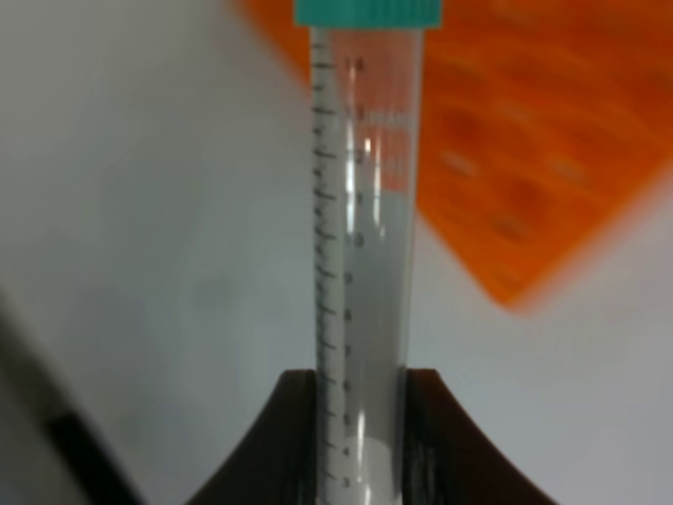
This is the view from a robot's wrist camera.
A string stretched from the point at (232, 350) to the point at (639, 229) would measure 8.2 in.
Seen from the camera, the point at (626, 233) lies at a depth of 12.3 in.
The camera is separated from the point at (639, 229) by 12.3 in.
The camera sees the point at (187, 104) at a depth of 12.8 in.
